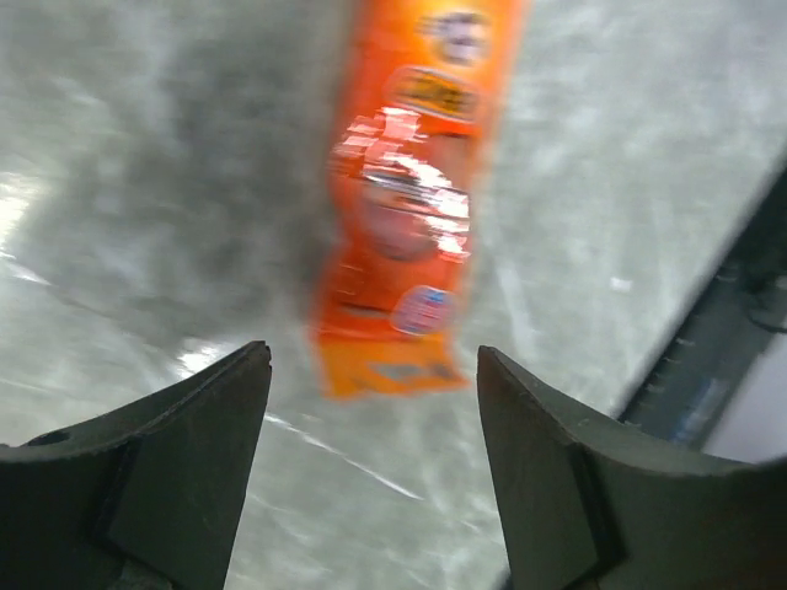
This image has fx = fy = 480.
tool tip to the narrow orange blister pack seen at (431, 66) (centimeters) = 11
